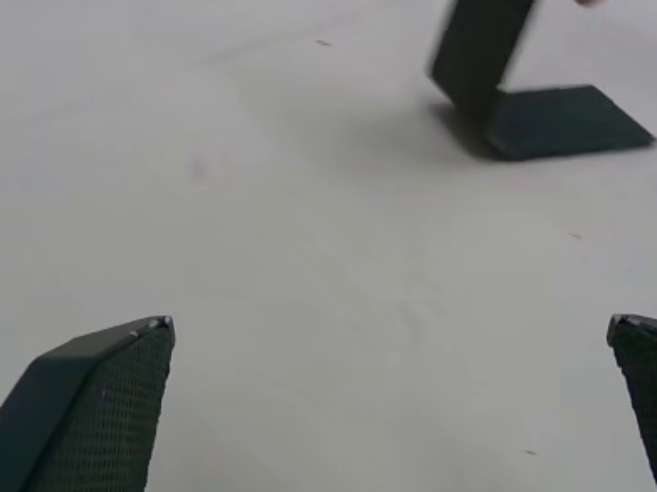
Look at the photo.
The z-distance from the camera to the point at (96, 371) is 2.9 inches.
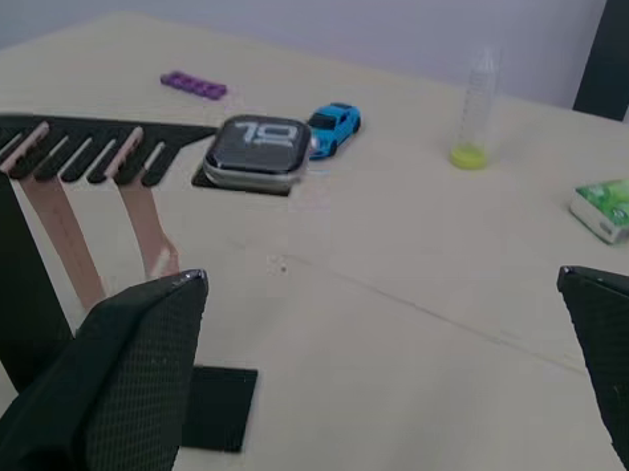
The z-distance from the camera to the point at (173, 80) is 26.6 inches.
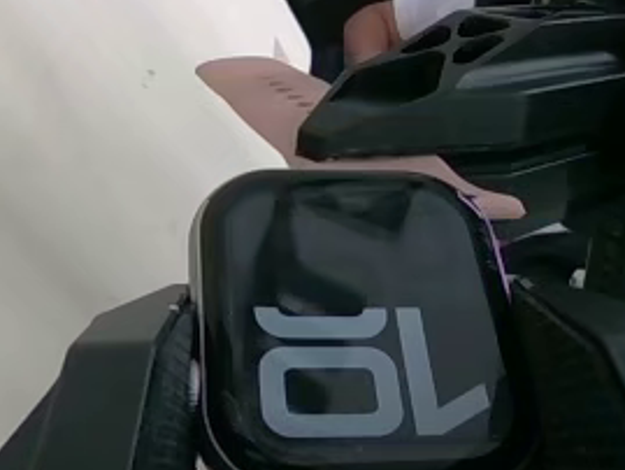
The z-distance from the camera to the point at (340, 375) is 3.7 inches.
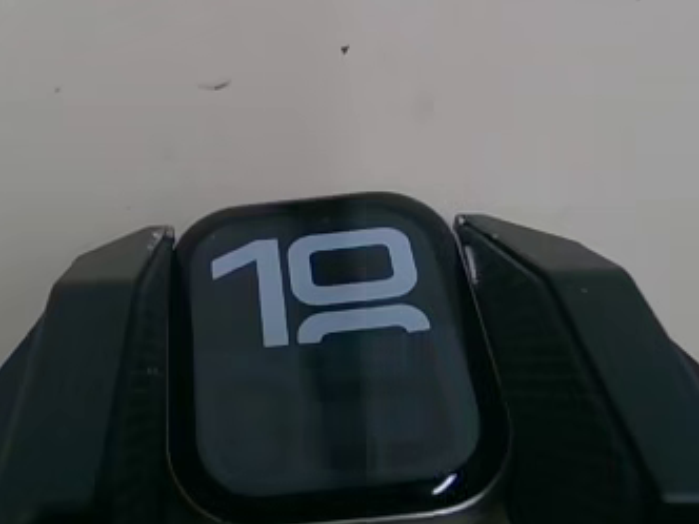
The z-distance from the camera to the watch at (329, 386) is 3.4 inches.
